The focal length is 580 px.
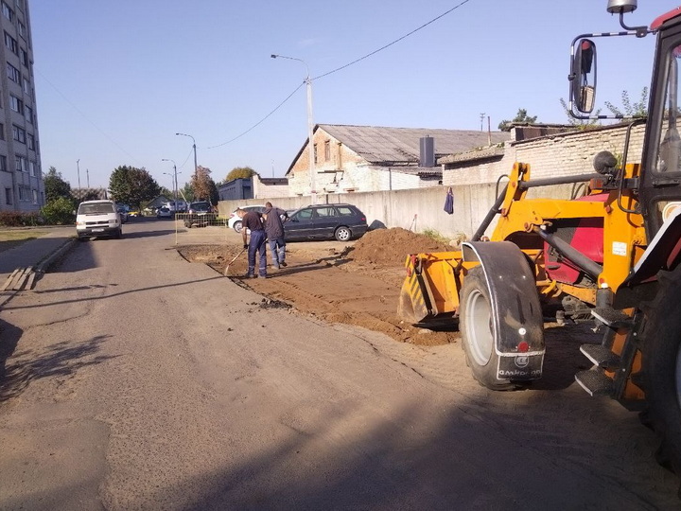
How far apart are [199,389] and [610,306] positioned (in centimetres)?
386

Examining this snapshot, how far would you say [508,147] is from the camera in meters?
21.1

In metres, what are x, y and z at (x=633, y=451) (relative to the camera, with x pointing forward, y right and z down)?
(3.94, 2.04, 1.36)

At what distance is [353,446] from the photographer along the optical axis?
430 centimetres

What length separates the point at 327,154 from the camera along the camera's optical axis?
43596mm

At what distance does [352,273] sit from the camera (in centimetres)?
1438

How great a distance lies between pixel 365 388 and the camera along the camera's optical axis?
18.2 ft

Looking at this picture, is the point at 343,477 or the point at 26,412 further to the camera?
the point at 26,412

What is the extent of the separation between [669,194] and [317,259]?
14.4 m

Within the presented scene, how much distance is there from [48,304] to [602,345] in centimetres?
982

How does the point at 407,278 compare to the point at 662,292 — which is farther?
the point at 407,278

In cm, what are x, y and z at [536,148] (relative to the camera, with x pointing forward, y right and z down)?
(1913, 658, -360)

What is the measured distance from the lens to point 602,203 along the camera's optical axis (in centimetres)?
483

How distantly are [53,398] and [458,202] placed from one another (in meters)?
15.2

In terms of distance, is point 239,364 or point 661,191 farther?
point 239,364

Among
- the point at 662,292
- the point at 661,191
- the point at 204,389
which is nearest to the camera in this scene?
the point at 662,292

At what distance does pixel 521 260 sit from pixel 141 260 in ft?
50.4

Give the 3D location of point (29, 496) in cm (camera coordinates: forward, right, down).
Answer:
(376, -198, 154)

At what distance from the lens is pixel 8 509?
3.60 m

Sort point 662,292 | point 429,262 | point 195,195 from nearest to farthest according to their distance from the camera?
point 662,292 → point 429,262 → point 195,195

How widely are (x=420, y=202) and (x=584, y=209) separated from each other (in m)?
16.9

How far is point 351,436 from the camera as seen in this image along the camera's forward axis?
4.47 meters

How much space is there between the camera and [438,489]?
3.59 metres
